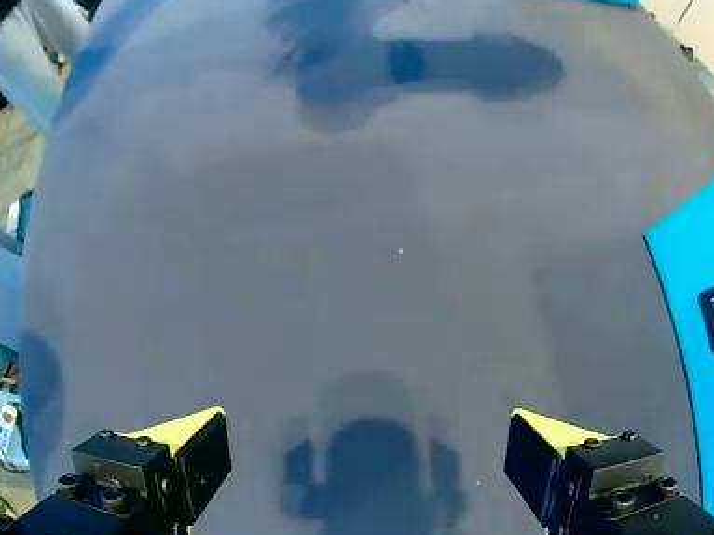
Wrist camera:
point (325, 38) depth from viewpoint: 40.0 centimetres.
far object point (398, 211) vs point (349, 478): Point (398, 211).
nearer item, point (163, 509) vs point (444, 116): Point (163, 509).
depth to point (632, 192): 32.6 centimetres.
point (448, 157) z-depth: 33.9 centimetres.
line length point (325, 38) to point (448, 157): 21.4 centimetres.
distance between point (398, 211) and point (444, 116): 11.7 centimetres.
